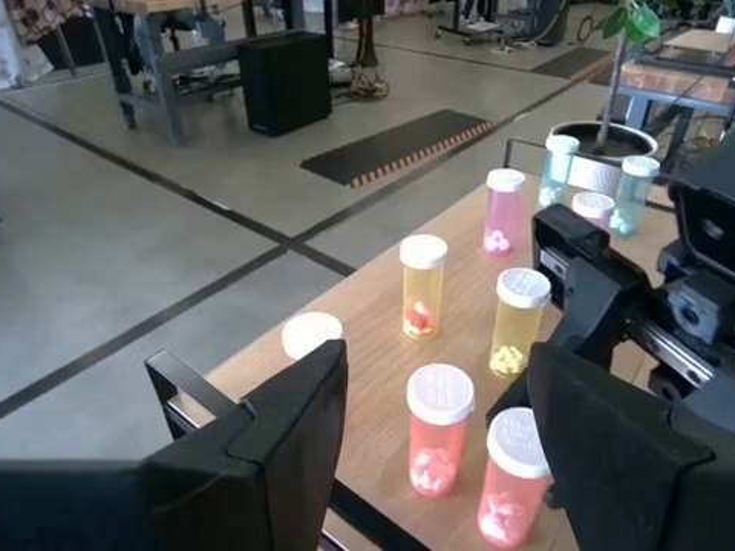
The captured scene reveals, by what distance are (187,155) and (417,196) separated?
151.7 centimetres

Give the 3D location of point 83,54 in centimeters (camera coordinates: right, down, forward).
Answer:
(-252.0, -196.9, 458.2)

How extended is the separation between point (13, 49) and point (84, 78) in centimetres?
51.5

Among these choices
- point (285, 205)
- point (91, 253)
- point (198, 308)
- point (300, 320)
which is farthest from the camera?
point (285, 205)

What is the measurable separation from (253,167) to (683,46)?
87.73 inches

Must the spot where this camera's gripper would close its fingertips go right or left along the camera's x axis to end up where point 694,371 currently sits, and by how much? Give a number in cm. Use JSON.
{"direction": "right", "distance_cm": 11.0}

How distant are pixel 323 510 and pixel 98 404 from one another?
66.51 inches

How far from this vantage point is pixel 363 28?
14.759ft

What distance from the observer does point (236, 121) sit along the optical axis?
3635 mm

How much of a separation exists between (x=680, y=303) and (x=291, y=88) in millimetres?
3420

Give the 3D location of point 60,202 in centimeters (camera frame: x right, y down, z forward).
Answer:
(-157.1, -37.3, 264.7)

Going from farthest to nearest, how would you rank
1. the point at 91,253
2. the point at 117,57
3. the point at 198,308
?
the point at 117,57 > the point at 91,253 > the point at 198,308

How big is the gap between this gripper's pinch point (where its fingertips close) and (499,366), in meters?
0.180

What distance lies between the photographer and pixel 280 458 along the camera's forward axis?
62 millimetres

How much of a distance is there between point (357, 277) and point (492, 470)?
0.653 ft

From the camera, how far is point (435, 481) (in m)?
0.215

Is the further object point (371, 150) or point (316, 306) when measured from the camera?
point (371, 150)

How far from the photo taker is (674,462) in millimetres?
58

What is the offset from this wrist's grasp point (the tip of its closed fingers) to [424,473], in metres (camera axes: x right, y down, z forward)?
(0.007, 0.066, 0.105)

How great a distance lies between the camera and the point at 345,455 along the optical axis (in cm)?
24.0

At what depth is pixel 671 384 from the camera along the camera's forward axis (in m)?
0.193

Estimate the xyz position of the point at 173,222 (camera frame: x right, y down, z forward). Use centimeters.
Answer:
(-93.5, -25.6, 247.5)

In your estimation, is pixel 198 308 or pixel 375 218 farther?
pixel 375 218

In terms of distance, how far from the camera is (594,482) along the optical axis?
0.076 m

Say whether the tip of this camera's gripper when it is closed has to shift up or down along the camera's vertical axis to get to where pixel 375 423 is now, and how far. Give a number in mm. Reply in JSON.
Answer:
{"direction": "down", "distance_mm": 56}

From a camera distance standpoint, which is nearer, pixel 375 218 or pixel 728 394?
pixel 728 394

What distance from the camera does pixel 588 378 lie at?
0.083 m
